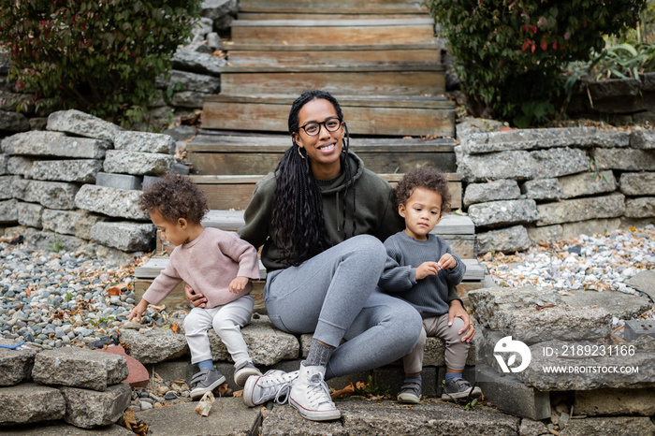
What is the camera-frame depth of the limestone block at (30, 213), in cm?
427.9
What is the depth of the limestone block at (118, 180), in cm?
382.1
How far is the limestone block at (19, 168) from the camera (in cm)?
439.1
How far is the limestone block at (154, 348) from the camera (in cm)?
248.8
